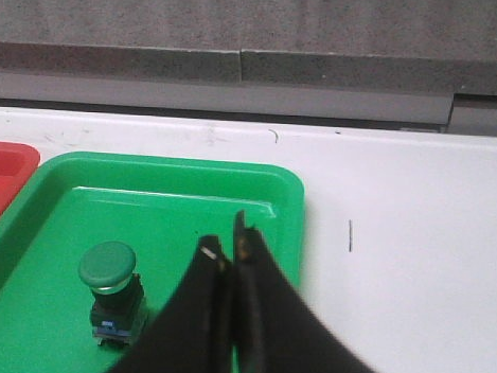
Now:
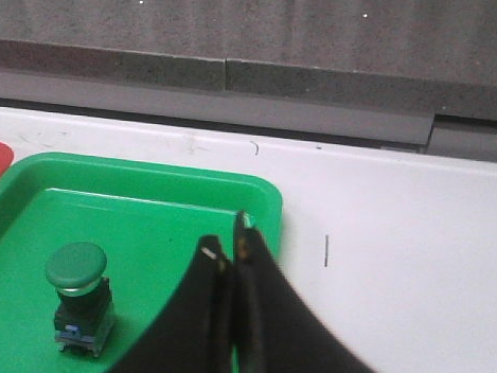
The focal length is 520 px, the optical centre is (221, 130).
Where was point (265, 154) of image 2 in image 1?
[284, 142]
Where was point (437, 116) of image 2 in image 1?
[456, 95]
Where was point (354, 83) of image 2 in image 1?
[371, 67]
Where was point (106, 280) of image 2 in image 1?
[137, 276]
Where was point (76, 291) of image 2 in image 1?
[109, 290]
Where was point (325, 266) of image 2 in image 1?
[350, 251]
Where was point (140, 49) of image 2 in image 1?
[156, 45]
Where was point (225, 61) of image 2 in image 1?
[239, 53]
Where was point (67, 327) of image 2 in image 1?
[103, 323]
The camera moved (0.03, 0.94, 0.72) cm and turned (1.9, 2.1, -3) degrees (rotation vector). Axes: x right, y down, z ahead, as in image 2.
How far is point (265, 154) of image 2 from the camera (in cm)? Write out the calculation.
Match in image 1: (284, 142)
Lens distortion: small
With the camera's turn undone = (284, 142) rotated by (-1.9, -2.1, 3) degrees = (264, 162)
Disparity in y = 162 - 154 = 8 px, too small to triangulate
Estimated depth ≈ 57.6 cm
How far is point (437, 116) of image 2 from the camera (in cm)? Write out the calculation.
Match in image 1: (456, 95)
Lens distortion: small
With the camera's turn undone = (456, 95) rotated by (-1.9, -2.1, 3) degrees = (434, 124)
Disparity in y = 124 - 116 = 8 px, too small to triangulate
Estimated depth ≈ 55.9 cm
